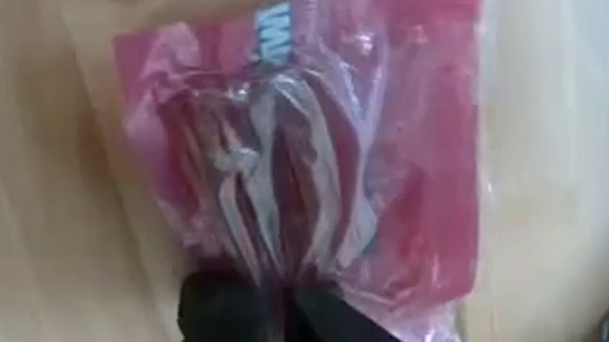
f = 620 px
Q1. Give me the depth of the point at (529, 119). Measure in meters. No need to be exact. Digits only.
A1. 0.12

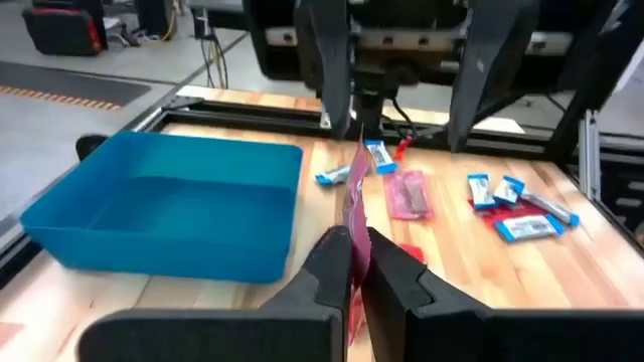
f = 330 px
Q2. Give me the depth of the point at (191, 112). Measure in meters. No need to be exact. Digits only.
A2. 0.60

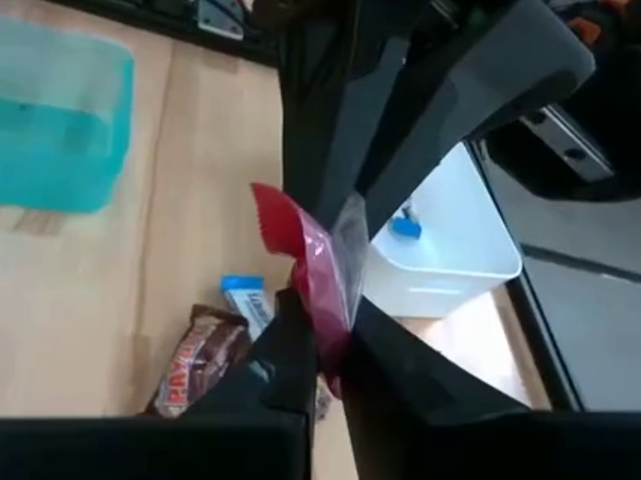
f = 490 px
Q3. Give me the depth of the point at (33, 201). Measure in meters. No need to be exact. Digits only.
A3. 0.33

